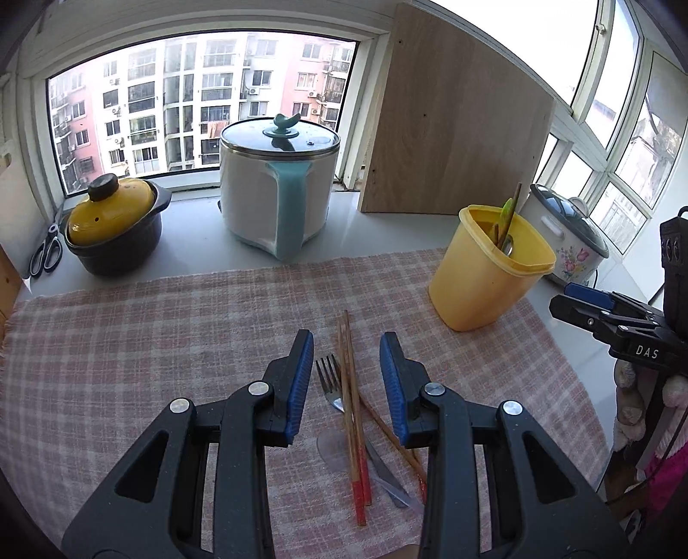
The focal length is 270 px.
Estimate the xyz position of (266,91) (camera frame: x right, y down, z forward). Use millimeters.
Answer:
(-144, -330, 389)

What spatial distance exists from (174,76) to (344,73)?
31.9cm

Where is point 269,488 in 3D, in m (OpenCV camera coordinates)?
(-0.066, 0.189, 0.166)

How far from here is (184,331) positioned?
0.822 feet

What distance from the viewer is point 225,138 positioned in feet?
0.91

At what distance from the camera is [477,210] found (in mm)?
307

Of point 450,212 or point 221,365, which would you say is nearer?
point 221,365

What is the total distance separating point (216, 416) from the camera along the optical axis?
6.6 cm

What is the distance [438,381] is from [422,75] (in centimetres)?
47.0

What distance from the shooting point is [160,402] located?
18.9cm

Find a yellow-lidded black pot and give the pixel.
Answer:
(112, 228)

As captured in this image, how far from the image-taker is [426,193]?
513mm

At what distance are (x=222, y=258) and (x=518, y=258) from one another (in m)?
0.43

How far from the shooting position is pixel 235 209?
1.065ft

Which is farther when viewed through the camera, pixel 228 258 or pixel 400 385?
pixel 228 258

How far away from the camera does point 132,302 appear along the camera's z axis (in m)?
0.25

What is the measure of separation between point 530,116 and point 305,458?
0.80 metres

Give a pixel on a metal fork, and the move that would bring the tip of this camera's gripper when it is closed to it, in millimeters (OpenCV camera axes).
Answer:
[332, 393], offset (-13, 87, 114)

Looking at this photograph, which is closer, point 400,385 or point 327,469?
point 400,385

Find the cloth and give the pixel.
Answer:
(172, 344)

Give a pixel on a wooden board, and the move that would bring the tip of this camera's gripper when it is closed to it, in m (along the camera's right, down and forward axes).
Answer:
(456,129), offset (0.220, -0.314, 0.306)
